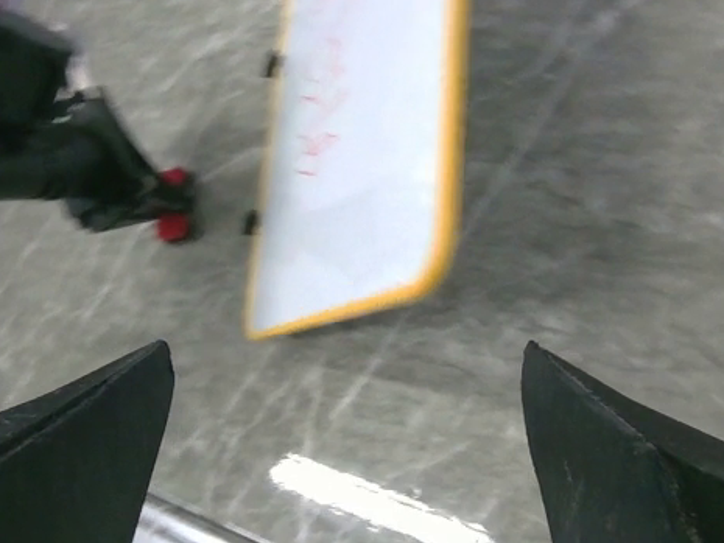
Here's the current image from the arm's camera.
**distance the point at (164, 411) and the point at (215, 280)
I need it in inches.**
16.0 inches.

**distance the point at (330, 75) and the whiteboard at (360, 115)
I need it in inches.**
3.0 inches.

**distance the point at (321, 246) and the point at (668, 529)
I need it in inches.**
11.8 inches.

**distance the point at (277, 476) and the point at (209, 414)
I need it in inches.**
3.3 inches.

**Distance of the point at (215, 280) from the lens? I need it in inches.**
21.3 inches.

